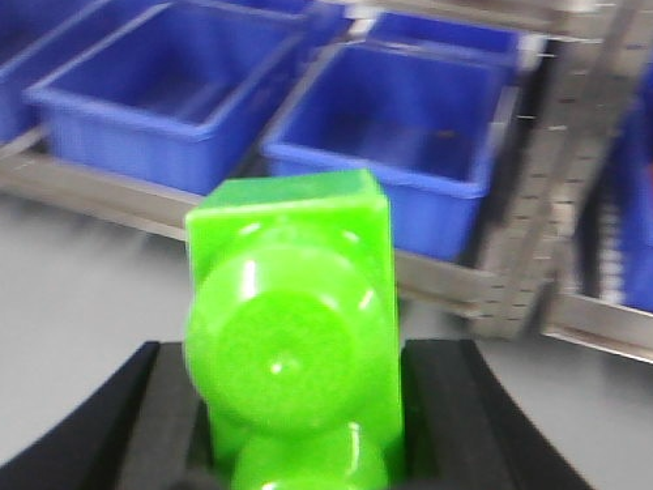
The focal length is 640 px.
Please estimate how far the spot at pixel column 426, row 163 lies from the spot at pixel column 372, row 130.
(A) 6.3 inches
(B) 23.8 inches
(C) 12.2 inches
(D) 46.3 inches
A
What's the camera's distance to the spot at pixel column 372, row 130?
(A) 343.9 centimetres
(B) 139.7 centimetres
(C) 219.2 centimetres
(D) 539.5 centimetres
B
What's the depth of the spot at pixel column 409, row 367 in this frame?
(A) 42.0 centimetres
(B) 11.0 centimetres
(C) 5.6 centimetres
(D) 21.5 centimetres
B
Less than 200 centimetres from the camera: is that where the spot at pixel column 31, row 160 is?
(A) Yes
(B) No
A
